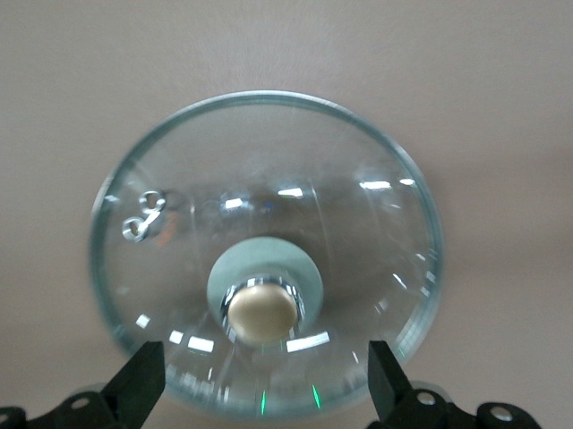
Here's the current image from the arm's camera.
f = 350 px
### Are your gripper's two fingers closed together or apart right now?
They are apart, with a wide gap between them.

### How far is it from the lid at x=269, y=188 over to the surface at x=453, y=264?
Around 0.138 metres

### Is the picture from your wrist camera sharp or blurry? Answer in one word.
Blurry

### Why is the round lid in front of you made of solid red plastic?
It isn't solid red plastic; the lid is clear and see-through.

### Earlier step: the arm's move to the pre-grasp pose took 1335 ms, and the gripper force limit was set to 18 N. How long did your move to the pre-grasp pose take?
The move to the pre-grasp pose took 1335 ms.

